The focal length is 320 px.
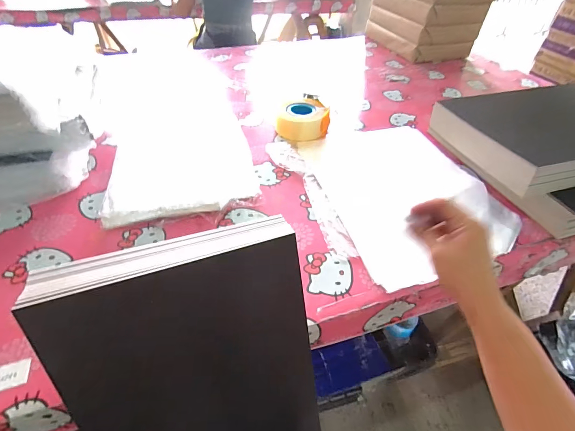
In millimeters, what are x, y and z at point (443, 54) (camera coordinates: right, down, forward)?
(577, -598, 1173)

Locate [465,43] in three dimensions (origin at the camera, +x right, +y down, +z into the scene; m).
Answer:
(0.668, -0.644, 1.186)

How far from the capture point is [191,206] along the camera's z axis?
550 mm

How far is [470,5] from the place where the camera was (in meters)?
1.066

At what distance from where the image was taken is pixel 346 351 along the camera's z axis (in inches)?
36.32

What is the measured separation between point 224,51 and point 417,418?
1.512m

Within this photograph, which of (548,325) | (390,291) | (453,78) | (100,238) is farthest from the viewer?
(453,78)

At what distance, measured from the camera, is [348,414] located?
1.084 m

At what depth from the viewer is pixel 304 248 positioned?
1.707ft

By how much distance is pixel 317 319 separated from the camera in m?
0.436

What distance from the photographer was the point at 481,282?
0.968 feet

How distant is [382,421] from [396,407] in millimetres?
68

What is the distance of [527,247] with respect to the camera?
0.519m

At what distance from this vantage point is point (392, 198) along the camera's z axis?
57.4cm

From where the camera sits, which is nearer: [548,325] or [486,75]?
[548,325]

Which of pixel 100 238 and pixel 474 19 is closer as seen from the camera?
pixel 100 238

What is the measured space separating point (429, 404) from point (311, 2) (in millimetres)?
2261

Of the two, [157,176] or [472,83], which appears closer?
[157,176]

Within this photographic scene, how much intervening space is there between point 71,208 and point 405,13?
1228 mm

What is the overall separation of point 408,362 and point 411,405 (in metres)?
0.316

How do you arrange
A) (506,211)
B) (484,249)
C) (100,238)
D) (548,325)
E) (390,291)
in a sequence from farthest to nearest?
(548,325), (506,211), (100,238), (390,291), (484,249)

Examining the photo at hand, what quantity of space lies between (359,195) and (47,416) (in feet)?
1.786

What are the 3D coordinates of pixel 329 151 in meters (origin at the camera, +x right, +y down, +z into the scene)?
(0.095, -0.147, 0.723)
